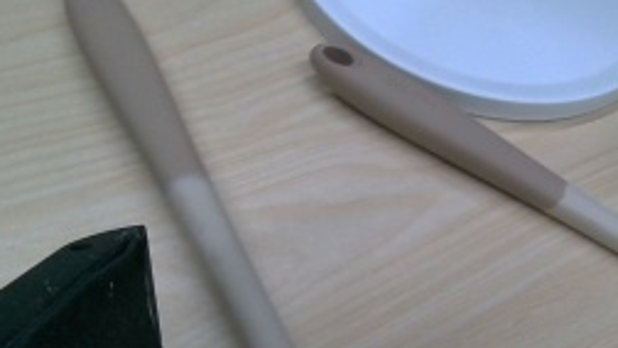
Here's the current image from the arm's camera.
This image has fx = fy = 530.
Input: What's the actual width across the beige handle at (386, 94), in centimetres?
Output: 2.1 cm.
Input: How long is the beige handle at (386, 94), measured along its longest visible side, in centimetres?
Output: 11.7 cm.
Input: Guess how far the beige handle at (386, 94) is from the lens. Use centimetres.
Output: 21.7 cm.
